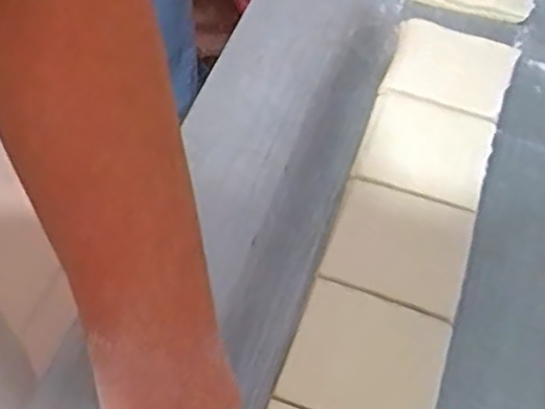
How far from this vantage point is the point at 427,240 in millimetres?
427

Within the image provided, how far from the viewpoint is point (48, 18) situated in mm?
283

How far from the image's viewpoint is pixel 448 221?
43.8cm

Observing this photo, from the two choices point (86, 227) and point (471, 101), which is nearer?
point (86, 227)

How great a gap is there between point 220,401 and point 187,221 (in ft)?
0.272

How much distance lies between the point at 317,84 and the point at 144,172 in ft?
0.827

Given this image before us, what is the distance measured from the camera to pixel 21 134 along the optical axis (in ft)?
1.014

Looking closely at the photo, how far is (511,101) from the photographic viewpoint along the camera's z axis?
518 mm

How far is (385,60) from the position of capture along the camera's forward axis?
53.0 centimetres

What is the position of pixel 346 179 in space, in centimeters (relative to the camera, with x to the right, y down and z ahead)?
(4.8, -1.6, 45.5)

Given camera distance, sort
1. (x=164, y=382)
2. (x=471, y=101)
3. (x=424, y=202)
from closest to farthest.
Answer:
(x=164, y=382) → (x=424, y=202) → (x=471, y=101)

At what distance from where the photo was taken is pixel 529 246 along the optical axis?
0.452 m

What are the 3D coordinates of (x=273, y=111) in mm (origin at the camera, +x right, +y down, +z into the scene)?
(0, -67, 498)

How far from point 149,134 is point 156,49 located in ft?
0.131

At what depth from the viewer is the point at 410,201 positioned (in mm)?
445

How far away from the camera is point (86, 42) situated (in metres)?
0.286

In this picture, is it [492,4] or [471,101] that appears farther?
[492,4]

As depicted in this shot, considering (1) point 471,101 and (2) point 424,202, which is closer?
(2) point 424,202

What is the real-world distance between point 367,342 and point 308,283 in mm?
51

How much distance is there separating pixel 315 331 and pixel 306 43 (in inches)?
9.69

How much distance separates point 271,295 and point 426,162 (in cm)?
14.2

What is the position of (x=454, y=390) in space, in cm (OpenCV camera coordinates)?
(10.5, 10.8, 40.3)

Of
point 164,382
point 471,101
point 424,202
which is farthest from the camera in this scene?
point 471,101
